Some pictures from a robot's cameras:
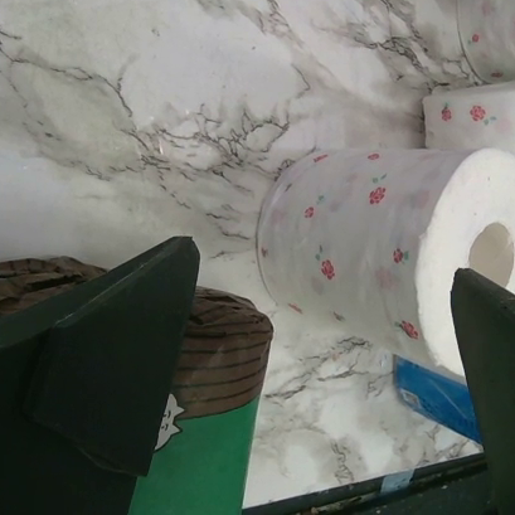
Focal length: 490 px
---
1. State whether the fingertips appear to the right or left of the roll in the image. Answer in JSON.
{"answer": "left"}
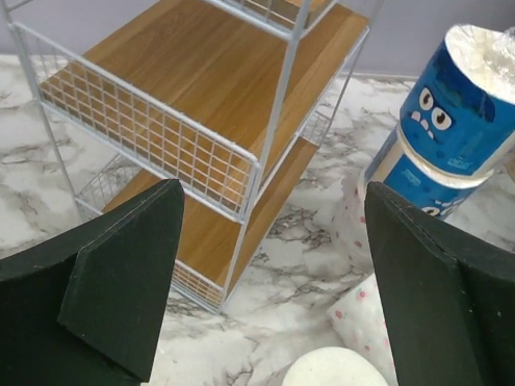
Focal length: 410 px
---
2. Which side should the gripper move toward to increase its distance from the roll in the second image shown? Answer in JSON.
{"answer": "left"}
